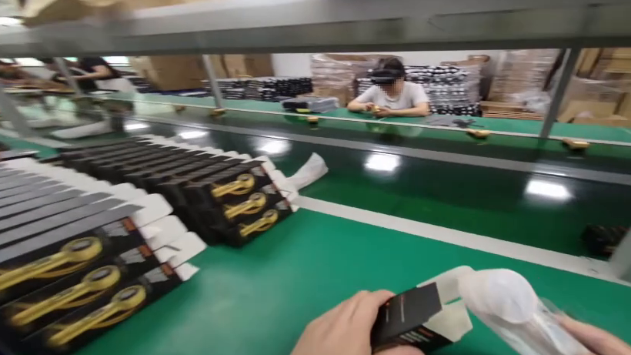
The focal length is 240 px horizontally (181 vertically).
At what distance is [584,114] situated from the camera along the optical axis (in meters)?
2.125

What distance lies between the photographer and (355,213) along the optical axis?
511mm

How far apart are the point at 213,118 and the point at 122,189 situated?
1366 mm

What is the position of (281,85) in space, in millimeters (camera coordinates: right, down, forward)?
(-792, -2794, 5695)

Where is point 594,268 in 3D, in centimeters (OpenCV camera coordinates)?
(41.2, 19.3, 29.5)

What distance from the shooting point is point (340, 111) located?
1567 millimetres

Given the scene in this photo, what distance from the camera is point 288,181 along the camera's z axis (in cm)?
59.5

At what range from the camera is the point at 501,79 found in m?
3.448

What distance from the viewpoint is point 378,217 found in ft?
1.584

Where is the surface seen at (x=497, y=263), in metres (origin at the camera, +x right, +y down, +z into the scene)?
(0.283, 0.187, 0.356)

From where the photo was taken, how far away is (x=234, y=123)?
182.0 cm

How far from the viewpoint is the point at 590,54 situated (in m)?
2.124

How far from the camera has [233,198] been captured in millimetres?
471
